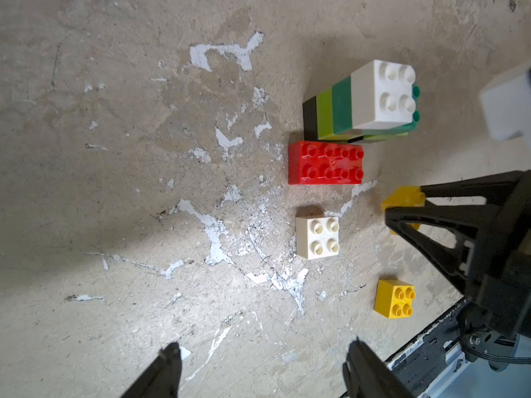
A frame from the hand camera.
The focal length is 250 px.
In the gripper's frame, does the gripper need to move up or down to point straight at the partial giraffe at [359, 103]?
Up.
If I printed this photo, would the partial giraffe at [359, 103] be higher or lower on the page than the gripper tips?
Higher.
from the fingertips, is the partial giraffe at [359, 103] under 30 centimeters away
Yep.
